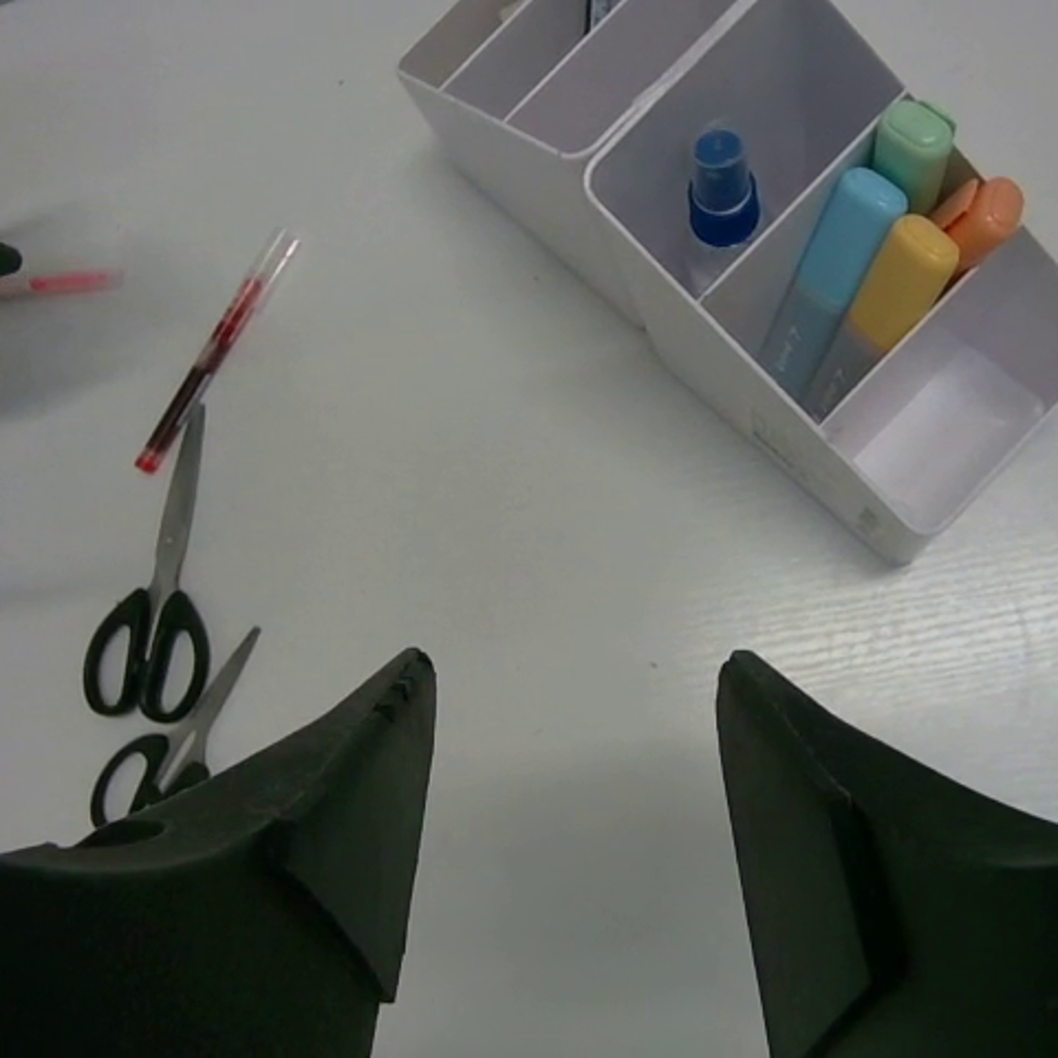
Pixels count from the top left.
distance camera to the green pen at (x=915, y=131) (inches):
10.0
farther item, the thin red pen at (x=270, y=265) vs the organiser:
thin red pen
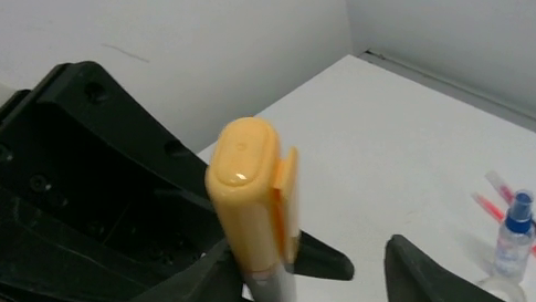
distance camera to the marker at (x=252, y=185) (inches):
3.5
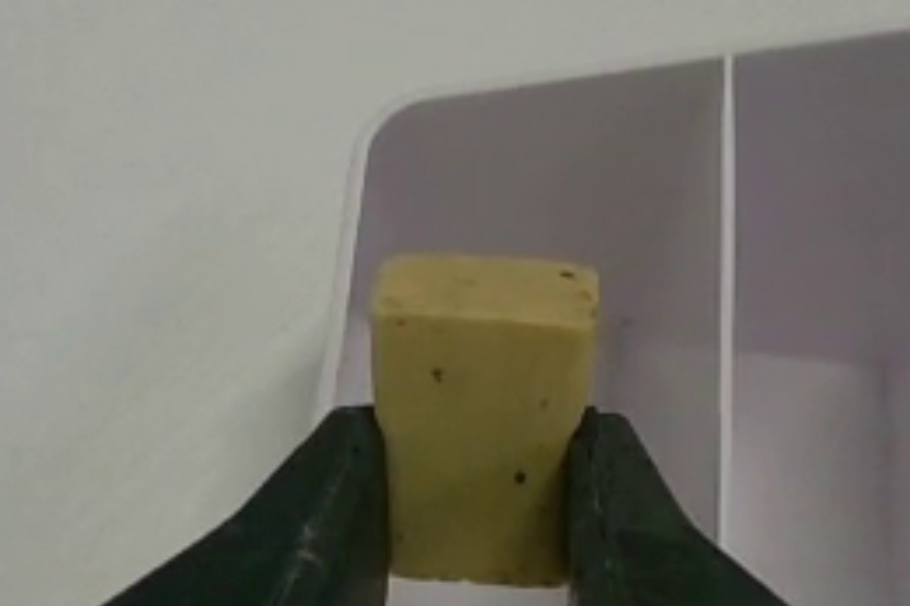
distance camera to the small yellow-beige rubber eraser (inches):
5.1
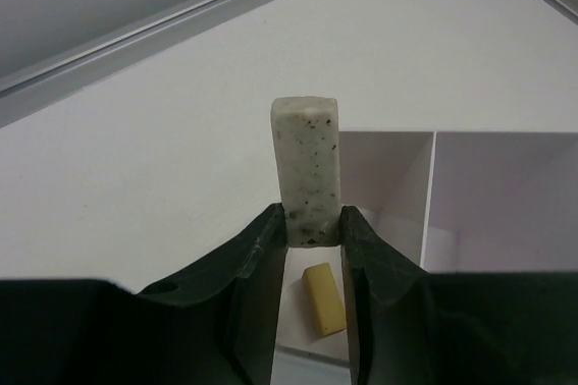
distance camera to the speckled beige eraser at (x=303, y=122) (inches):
4.6
